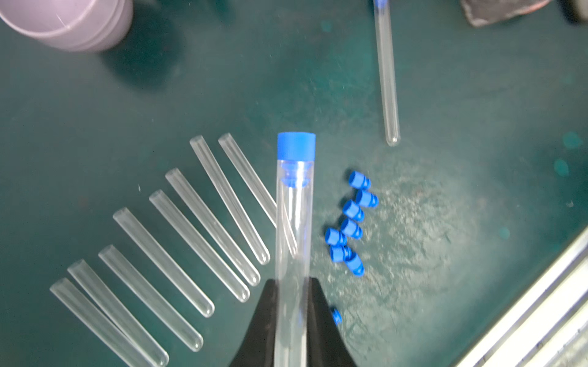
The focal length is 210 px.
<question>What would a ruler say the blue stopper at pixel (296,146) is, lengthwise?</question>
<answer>Approx. 1.5 centimetres</answer>
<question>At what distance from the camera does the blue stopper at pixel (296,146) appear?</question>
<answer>Approx. 8.0 centimetres</answer>
